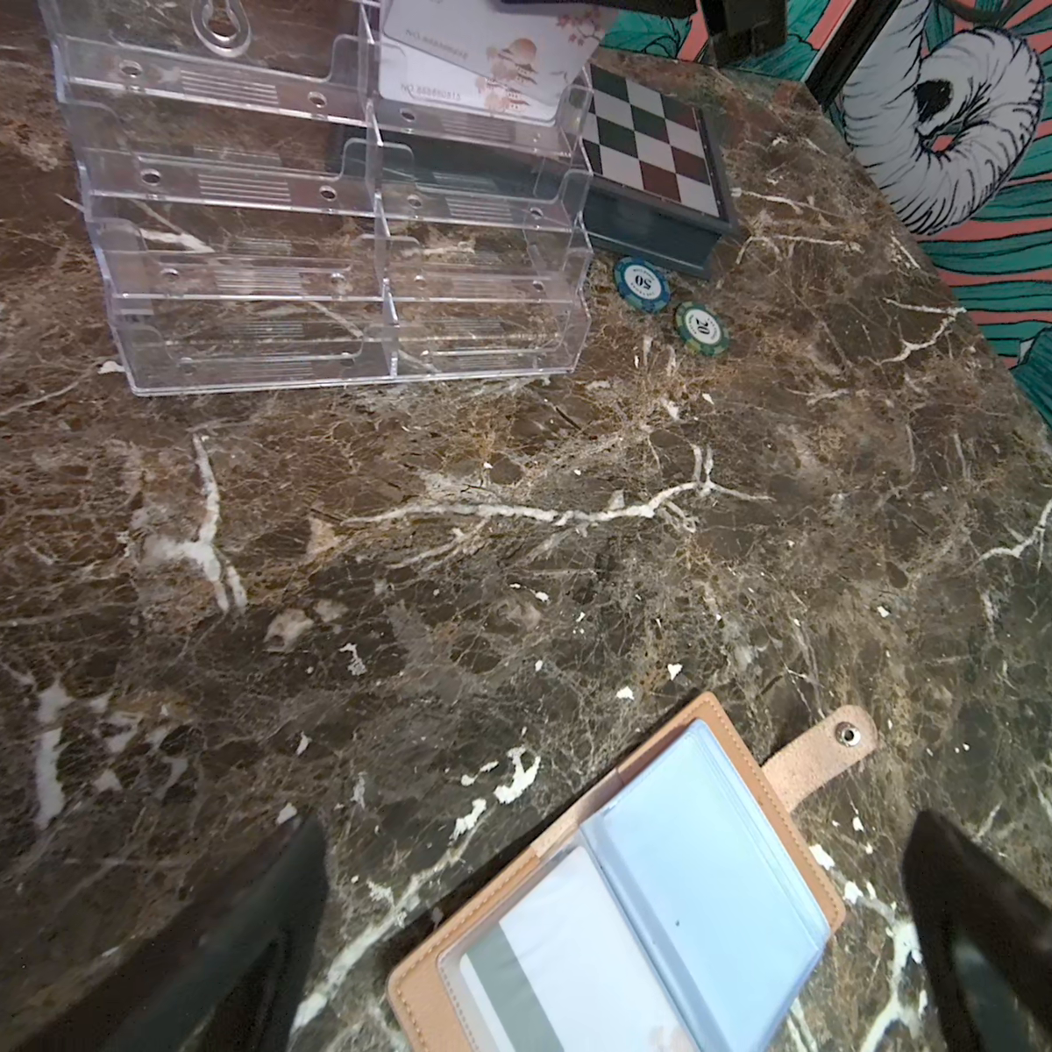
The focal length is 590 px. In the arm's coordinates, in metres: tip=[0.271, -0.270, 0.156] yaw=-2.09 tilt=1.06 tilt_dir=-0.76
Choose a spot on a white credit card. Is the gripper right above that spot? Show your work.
White credit card: pixel (478, 64)
Where the gripper would land: (444, 874)
Error right in the image ≈ -0.040 m, after correcting for the viewing angle (in raw pixels, the point is right of the landing spot)
Error up in the image ≈ 0.288 m
Image right, in the arm's axes = (cos(yaw), sin(yaw)) = (cos(-2.09), sin(-2.09)) = (-0.496, -0.868)
Image up, in the arm's axes = (-sin(yaw), cos(yaw)) = (0.868, -0.496)
Move = error right * image right + error up * image up = -0.040 * (-0.496, -0.868) + 0.288 * (0.868, -0.496) = (0.270, -0.108) m
New position = tip + move = (0.271, -0.270) + (0.270, -0.108) = (0.541, -0.378) m
Length of the move = sqrt(0.270^2 + (-0.108)^2) = 0.291 m
Lined up (within 0.02 m)? 0.291 >= 0.02, so no
